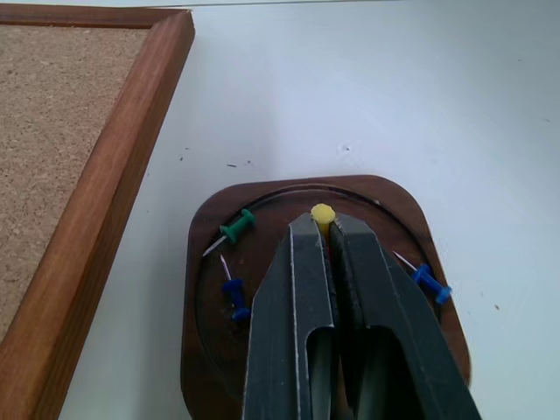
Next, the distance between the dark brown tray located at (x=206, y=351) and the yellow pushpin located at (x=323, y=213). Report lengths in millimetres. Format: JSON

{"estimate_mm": 59}

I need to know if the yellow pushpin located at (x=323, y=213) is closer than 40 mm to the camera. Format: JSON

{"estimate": false}

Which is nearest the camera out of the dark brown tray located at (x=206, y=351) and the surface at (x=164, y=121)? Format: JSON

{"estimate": "dark brown tray located at (x=206, y=351)"}

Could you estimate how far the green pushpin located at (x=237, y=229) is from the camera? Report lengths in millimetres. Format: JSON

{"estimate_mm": 129}

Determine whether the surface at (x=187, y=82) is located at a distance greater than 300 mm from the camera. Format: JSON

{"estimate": false}

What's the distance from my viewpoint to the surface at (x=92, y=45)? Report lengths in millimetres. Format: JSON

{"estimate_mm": 191}

